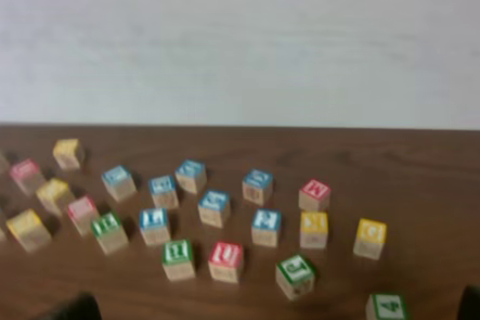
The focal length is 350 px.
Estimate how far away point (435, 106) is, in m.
0.571
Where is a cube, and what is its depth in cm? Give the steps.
Position in the image: (386, 308)
Edge pixels: (366, 315), (407, 315)
Size in the image = 407 - 366 = 41 px
Physical size ≈ 3.8 cm
Depth = focal length * physical size / size in the image = 350 * 3.8 / 41 = 32.4 cm
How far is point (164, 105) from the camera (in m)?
0.587
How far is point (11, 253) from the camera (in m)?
0.419
